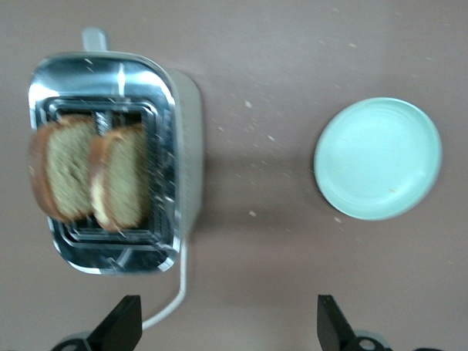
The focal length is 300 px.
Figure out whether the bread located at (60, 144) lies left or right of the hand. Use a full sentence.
Relative to my fingers, the bread located at (60, 144) is on my left.
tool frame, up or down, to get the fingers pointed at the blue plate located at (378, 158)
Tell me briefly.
Move up.
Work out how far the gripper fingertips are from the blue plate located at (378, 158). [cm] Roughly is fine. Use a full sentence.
From the end effector fingertips to the blue plate located at (378, 158) it is 41 cm.
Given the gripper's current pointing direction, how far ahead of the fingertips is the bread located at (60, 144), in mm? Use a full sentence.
The forward distance from the fingertips along the gripper's axis to the bread located at (60, 144) is 127 mm.
